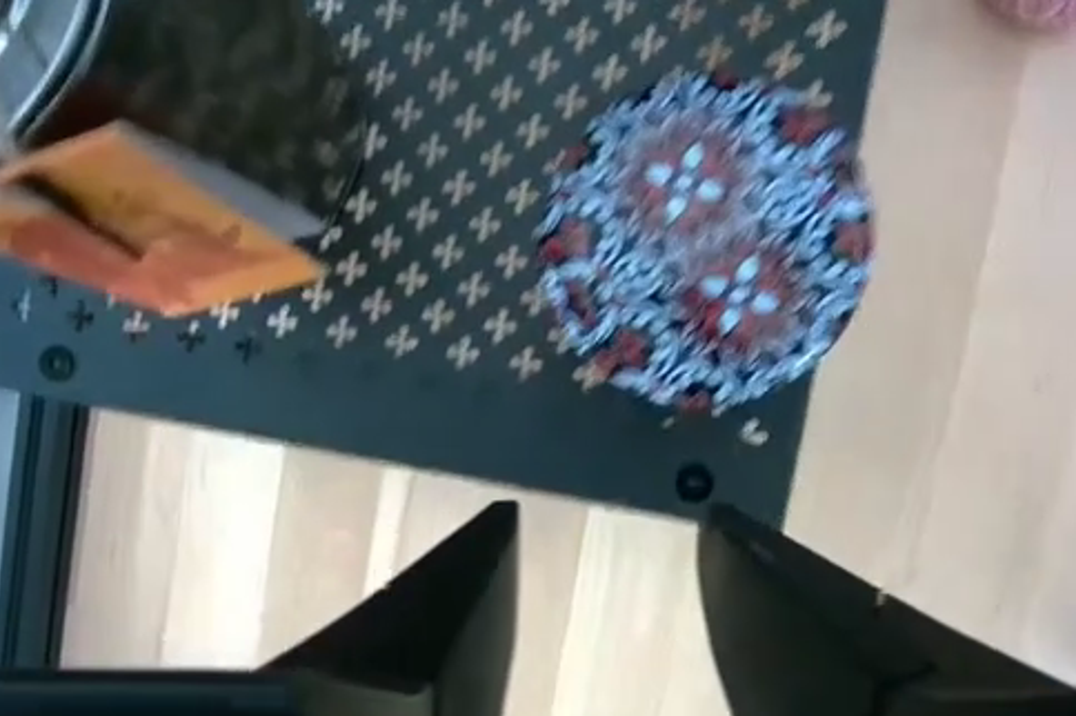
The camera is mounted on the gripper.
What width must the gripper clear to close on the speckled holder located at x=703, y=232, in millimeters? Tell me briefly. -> About 60 millimetres across.
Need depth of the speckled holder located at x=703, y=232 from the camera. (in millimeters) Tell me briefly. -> Roughly 133 millimetres.
